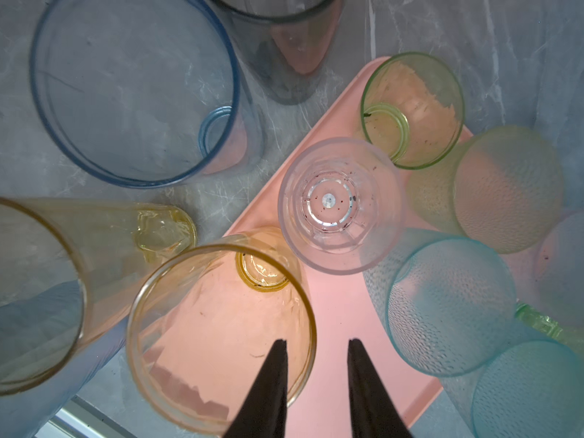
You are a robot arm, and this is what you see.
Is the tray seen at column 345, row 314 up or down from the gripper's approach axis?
Shift down.
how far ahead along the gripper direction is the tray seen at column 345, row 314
Still 12.6 cm.
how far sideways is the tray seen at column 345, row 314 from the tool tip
For the tray seen at column 345, row 314: 2.3 cm right.
